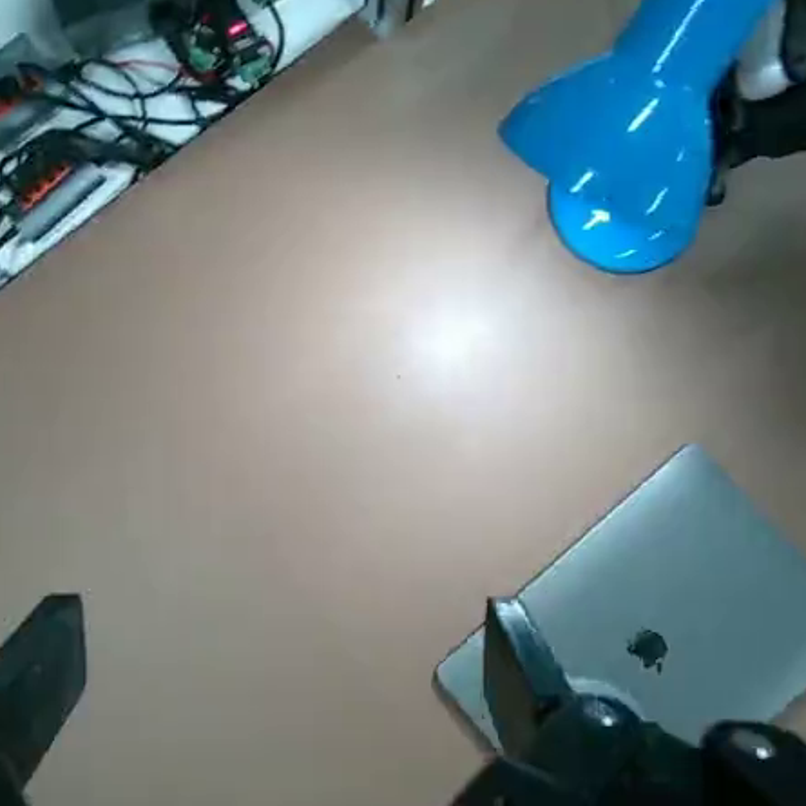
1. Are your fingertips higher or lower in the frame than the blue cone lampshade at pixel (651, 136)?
lower
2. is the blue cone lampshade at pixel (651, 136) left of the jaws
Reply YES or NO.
NO
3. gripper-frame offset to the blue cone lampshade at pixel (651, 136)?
6.2 inches to the right, 5.6 inches up, 7.6 inches forward
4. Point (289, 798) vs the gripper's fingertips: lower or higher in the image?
lower
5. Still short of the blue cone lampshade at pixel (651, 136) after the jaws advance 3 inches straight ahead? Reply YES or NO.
YES
